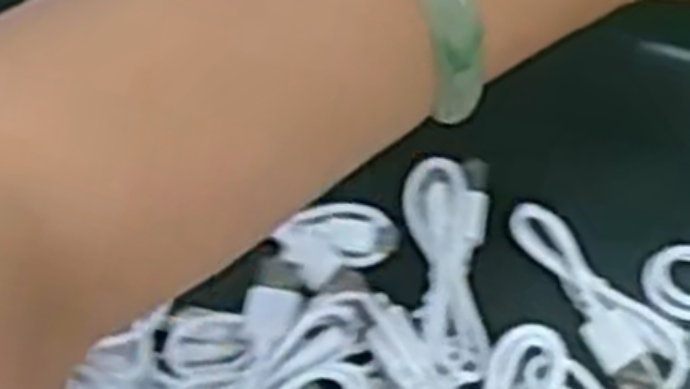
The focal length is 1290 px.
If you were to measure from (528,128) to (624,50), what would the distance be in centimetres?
4.8

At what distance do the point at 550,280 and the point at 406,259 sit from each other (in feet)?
0.150

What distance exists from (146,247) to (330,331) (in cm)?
11.6

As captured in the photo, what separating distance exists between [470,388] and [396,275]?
47 millimetres

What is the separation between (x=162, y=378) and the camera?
0.389 meters

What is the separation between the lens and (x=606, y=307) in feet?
1.267

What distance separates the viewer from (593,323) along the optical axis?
38.5 cm

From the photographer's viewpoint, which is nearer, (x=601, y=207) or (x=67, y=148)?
(x=67, y=148)

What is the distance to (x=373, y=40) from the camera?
0.308 meters

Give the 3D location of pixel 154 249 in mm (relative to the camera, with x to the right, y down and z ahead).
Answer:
(-40, 11, 274)

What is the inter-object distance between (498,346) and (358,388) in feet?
0.146

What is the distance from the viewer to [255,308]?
1.271 feet

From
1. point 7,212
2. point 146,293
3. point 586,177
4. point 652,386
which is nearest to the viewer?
point 7,212

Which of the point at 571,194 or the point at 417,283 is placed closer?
the point at 417,283

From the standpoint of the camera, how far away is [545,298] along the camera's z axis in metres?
0.392

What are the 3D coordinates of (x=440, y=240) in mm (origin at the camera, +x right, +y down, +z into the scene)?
(30, 14, 400)

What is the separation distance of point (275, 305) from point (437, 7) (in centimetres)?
12.1

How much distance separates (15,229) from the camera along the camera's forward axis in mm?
244

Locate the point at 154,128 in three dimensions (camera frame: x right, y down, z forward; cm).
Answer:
(-3.8, -1.3, 26.1)

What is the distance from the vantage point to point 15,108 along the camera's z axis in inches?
9.98

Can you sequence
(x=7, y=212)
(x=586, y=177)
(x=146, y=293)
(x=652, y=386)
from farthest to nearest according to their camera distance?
1. (x=586, y=177)
2. (x=652, y=386)
3. (x=146, y=293)
4. (x=7, y=212)

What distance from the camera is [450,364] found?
14.76 inches
